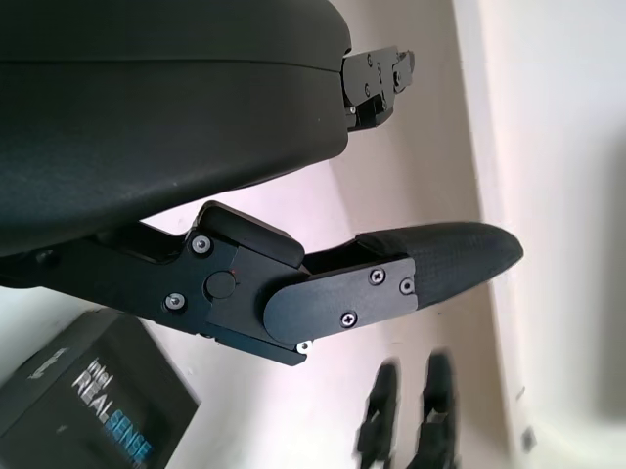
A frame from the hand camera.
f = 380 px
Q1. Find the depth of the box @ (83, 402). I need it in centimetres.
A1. ~19.1 centimetres

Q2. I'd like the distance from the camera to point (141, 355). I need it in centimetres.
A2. ~23.2 centimetres

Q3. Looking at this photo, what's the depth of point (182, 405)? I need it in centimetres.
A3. ~25.9 centimetres

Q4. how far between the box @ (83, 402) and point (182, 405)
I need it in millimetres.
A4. ~80 millimetres

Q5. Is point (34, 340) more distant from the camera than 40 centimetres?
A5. no

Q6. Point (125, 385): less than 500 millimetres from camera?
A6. yes

